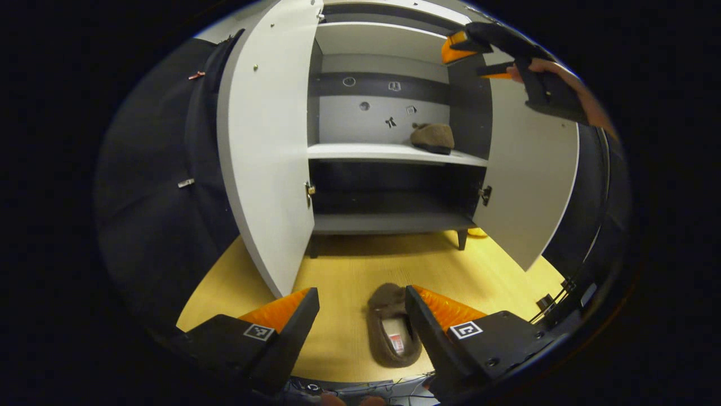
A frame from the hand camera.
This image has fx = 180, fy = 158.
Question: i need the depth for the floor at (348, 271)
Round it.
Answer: Its depth is about 0.45 m.

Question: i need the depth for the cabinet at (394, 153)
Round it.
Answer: Its depth is about 0.36 m.

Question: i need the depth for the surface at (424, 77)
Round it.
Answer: Its depth is about 0.49 m.

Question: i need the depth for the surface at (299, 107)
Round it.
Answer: Its depth is about 0.28 m.

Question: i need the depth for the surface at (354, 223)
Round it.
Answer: Its depth is about 0.45 m.

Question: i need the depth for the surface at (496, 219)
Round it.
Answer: Its depth is about 0.36 m.

